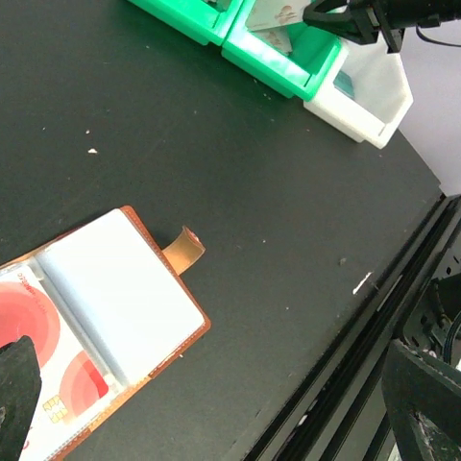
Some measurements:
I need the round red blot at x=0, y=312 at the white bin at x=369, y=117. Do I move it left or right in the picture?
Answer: right
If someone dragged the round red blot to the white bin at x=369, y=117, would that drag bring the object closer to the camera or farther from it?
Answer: farther
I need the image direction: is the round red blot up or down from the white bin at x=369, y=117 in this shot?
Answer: down
